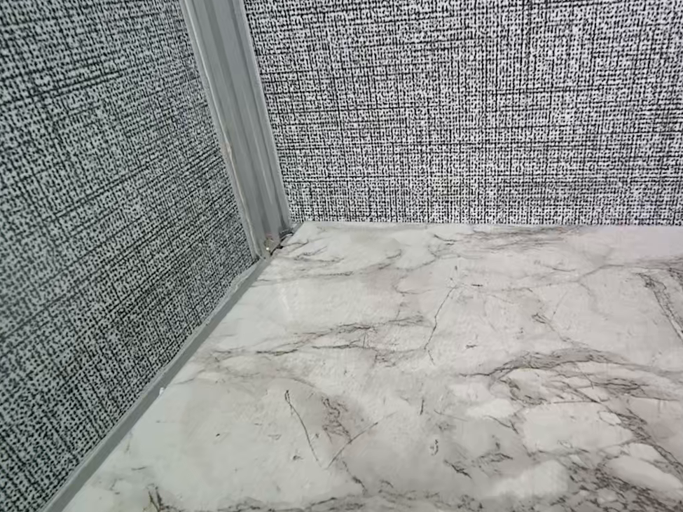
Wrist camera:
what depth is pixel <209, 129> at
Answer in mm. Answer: 504 mm
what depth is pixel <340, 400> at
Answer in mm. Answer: 293 mm
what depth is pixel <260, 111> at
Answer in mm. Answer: 522 mm
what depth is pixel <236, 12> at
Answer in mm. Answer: 485 mm
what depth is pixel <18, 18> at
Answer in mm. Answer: 335 mm
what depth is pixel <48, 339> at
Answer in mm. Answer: 344 mm
